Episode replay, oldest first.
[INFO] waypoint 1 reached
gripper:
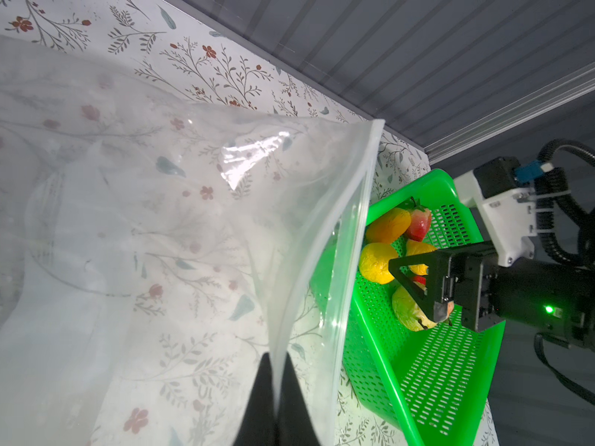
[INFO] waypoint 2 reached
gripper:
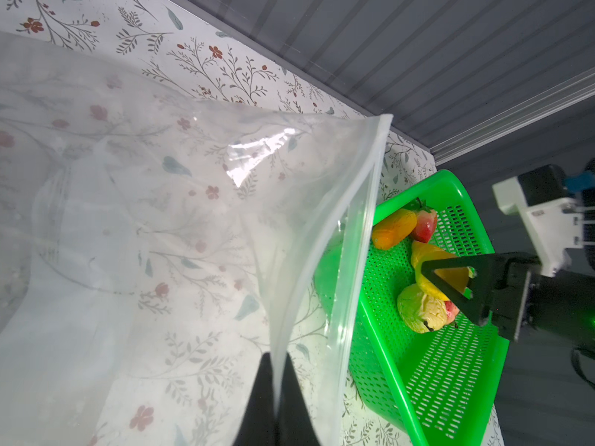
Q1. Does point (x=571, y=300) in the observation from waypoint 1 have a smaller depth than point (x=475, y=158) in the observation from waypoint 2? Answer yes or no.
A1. yes

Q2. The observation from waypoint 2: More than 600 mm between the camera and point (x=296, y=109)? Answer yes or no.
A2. no

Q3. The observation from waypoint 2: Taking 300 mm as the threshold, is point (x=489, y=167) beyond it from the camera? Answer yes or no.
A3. yes

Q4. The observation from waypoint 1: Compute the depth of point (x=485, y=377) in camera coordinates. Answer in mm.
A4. 360

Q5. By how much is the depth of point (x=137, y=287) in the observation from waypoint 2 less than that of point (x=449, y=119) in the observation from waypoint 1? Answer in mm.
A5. 441

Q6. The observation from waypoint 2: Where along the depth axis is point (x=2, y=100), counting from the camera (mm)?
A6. 180

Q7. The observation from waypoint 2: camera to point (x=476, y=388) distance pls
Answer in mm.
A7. 347

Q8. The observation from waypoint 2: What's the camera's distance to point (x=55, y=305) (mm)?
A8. 171

